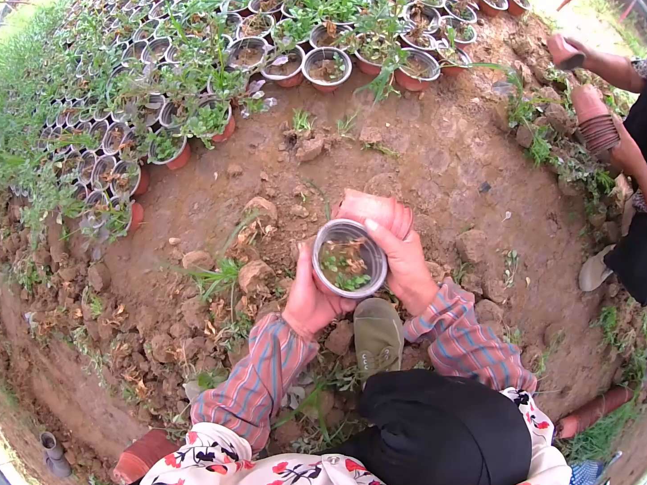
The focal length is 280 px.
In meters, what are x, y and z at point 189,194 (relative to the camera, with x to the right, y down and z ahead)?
(-0.306, -0.112, 0.568)

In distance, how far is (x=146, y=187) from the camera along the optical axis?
0.569 metres

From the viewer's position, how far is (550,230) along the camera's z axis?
526 mm

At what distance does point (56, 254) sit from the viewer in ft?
1.729

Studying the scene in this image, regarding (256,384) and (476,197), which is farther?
(476,197)

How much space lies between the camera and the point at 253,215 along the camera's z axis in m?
0.503

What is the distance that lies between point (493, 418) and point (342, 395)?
1.412 ft

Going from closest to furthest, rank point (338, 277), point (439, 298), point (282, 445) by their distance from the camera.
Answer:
point (439, 298) < point (338, 277) < point (282, 445)

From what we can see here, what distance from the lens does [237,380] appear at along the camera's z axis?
328mm

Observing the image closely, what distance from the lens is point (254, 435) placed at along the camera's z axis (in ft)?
0.972

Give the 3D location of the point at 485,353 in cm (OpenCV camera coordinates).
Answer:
(20.9, 13.8, 28.4)

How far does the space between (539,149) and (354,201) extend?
0.523 m

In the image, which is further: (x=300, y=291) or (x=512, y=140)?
(x=512, y=140)

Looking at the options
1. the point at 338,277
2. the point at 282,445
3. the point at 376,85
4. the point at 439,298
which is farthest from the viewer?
the point at 282,445

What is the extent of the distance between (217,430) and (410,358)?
0.397 m

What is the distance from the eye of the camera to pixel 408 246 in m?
0.339

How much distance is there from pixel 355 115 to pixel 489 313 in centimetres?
51.4

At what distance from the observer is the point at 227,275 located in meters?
0.494

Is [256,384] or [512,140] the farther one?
[512,140]

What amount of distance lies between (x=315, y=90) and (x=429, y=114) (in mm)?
264

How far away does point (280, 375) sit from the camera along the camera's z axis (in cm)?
34.4

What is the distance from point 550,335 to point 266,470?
71.5 cm

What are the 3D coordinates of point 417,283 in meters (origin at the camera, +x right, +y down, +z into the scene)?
(0.118, 0.050, 0.326)
